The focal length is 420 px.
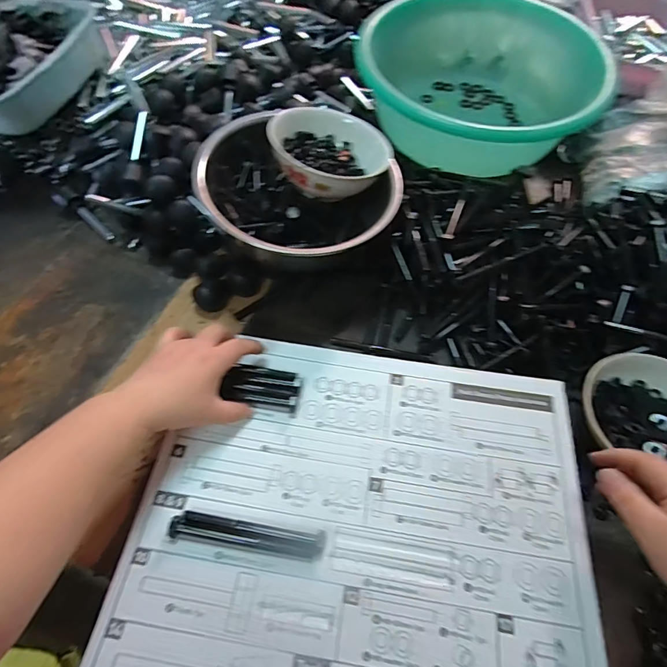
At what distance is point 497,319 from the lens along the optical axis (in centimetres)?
50.1

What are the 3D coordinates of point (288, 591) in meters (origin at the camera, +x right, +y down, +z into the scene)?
(-0.035, 0.204, 0.335)

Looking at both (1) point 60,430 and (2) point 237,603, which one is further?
(2) point 237,603

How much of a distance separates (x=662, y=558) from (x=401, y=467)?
0.191 metres

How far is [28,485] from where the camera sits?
26.8 centimetres

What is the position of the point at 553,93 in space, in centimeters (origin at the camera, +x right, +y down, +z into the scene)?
(35.4, -38.5, 68.2)

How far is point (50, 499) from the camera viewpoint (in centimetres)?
27.2

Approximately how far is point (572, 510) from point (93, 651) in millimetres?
398

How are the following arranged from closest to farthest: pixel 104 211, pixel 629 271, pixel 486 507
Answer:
pixel 486 507 < pixel 629 271 < pixel 104 211

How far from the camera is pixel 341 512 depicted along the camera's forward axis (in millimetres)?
368

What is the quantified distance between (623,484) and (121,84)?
2.530 ft

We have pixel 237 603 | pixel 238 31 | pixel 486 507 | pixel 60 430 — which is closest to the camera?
pixel 60 430

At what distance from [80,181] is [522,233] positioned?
611mm

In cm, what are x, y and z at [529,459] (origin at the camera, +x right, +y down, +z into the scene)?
(18.3, 11.8, 39.8)

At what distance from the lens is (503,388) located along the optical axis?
0.436 m

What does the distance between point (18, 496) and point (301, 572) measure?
20.9 centimetres

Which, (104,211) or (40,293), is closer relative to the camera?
(40,293)

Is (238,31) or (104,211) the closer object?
(104,211)

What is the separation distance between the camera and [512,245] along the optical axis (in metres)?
0.509

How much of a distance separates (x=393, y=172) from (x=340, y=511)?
0.356 metres

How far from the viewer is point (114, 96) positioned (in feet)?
2.010

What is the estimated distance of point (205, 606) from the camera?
1.078 feet

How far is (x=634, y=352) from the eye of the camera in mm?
461
